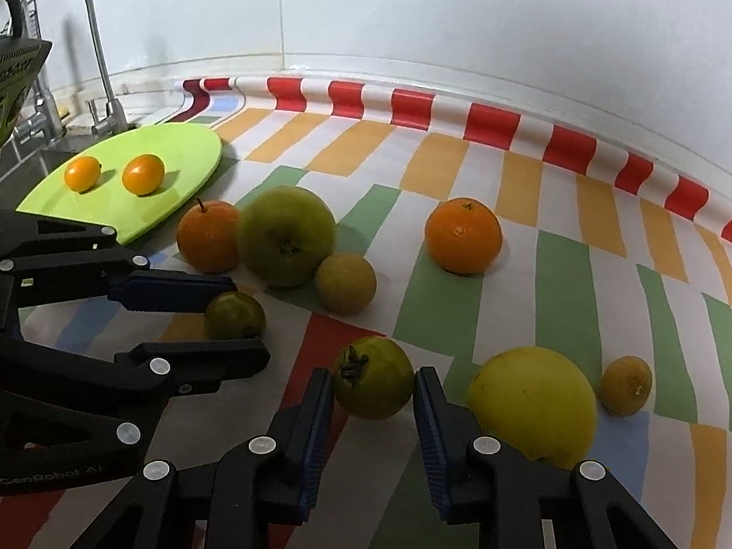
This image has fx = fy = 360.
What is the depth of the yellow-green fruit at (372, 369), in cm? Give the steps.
Actual size ~ 2.8 cm
Opposite edges: (372, 336), (372, 420)
Size in pixels = 420 - 336 = 84 px
Depth = focal length * actual size / size in pixels = 360 * 2.8 / 84 = 12.0 cm
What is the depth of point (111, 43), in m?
0.360
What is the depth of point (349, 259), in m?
0.159
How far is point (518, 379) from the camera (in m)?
0.102
